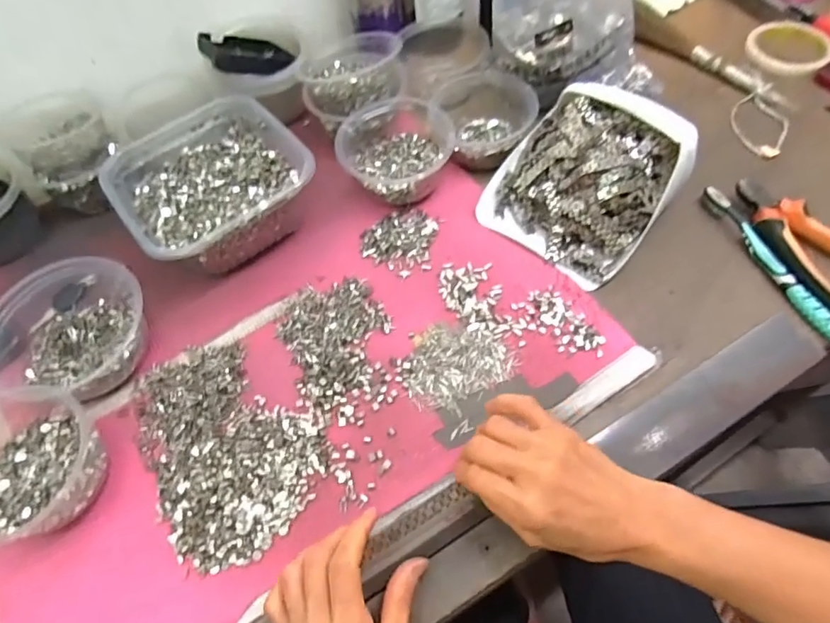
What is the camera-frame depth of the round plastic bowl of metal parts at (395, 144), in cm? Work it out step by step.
Edge pixels: (334, 151), (453, 151)
Real size across the view ≈ 12.6 cm
Size in the image = 453 - 334 = 119 px
Focal length ≈ 510 px
Depth = focal length · real size / size in the image = 510 · 12.6 / 119 = 54.0 cm
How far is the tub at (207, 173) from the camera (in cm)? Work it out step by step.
Edge pixels: (132, 237), (296, 135)
Real size across the view ≈ 19.6 cm
Size in the image = √((296 - 132)² + (237 - 135)²) = 193 px
Depth = focal length · real size / size in the image = 510 · 19.6 / 193 = 51.8 cm
